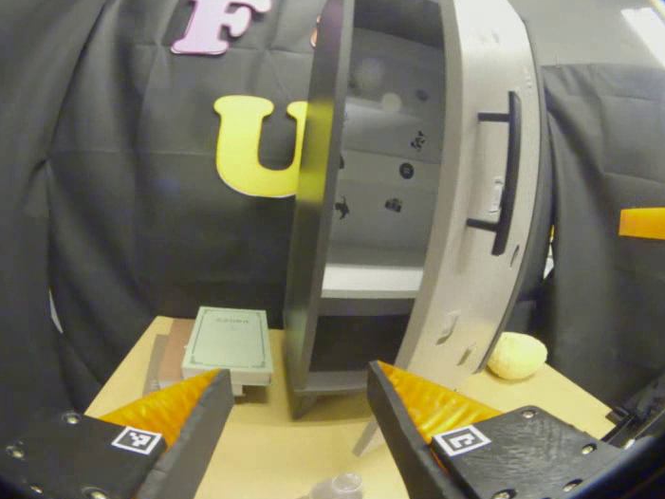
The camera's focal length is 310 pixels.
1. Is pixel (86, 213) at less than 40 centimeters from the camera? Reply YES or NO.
NO.
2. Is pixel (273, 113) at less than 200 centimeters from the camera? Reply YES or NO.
YES.
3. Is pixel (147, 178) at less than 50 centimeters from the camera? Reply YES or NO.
NO.
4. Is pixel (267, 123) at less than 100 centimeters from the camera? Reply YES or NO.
YES.
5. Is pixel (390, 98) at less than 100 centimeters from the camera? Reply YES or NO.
YES.
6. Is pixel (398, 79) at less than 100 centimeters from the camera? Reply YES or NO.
YES.
